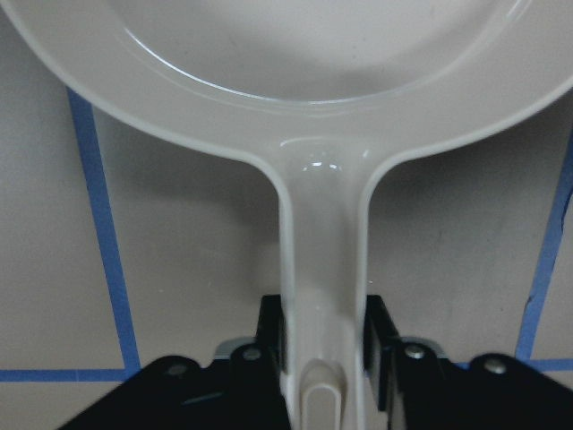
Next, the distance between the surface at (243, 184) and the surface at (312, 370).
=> approximately 9.4 cm
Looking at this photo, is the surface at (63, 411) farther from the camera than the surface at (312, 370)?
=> yes
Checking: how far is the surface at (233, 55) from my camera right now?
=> approximately 18.5 cm
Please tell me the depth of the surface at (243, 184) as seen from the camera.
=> approximately 20.9 cm
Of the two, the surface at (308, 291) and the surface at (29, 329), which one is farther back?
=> the surface at (29, 329)
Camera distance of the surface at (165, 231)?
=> approximately 21.8 cm
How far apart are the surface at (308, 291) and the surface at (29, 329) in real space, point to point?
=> approximately 18.0 cm
